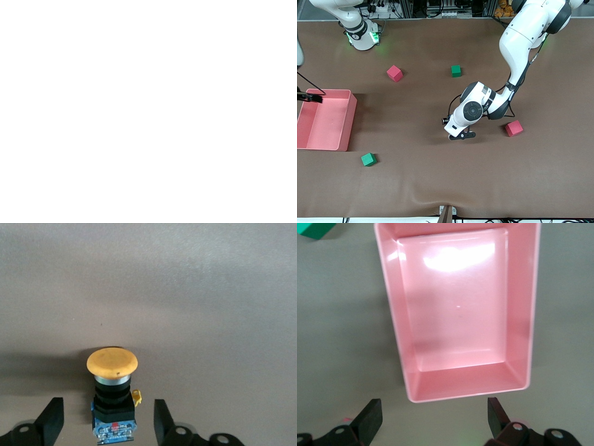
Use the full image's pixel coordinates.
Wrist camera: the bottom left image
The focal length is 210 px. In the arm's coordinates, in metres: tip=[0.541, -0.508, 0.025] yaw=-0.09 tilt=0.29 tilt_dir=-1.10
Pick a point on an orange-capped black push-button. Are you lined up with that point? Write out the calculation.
Orange-capped black push-button: at (112, 390)
Spot straight below the gripper: (108, 415)
Error right in the picture ≈ 0.004 m
Error up in the picture ≈ 0.022 m
Picture right, in the arm's axes = (cos(yaw), sin(yaw)) = (cos(-0.09), sin(-0.09)) = (0.996, -0.090)
Picture up, in the arm's axes = (-sin(yaw), cos(yaw)) = (0.090, 0.996)
Move = error right × picture right + error up × picture up = 0.004 × (0.996, -0.090) + 0.022 × (0.090, 0.996) = (0.006, 0.022) m
Target = tip + move = (0.541, -0.508) + (0.006, 0.022) = (0.547, -0.486) m
Distance to move = √(0.006² + 0.022²) = 0.023 m
Lined up (within 0.02 m)? 0.023 ≥ 0.02, so no
